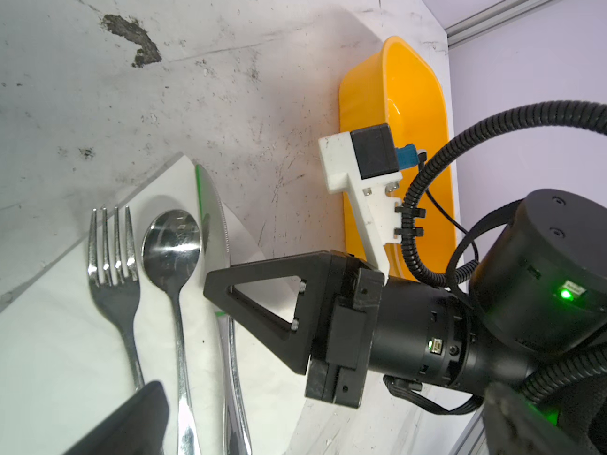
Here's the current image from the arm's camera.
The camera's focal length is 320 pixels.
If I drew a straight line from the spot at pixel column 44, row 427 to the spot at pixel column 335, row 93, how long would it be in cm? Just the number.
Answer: 32.3
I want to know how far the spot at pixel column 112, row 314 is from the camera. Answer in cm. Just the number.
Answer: 17.9
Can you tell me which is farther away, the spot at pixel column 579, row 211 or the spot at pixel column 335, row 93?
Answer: spot at pixel column 335, row 93
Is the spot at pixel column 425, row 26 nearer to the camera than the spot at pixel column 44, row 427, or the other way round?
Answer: spot at pixel column 44, row 427
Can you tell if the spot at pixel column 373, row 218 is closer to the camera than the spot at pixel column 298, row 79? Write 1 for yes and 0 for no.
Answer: 1
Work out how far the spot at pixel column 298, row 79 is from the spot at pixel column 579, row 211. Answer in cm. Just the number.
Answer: 24.0
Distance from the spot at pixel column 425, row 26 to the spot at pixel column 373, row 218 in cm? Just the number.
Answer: 50.0
